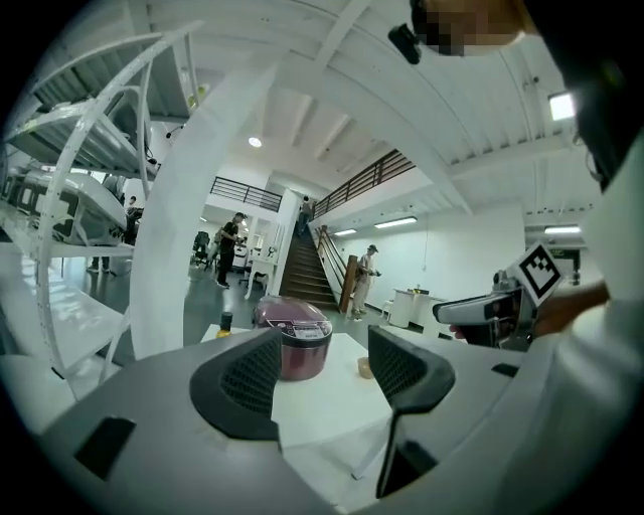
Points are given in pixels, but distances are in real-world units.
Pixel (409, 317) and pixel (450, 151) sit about 9.6 feet from each other.
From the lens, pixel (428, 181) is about 6.2 feet away.
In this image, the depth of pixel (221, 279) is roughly 10.3 feet.
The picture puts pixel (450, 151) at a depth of 4.5 feet.
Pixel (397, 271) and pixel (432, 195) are 6.3 feet apart.
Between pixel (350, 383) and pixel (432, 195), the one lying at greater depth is pixel (432, 195).
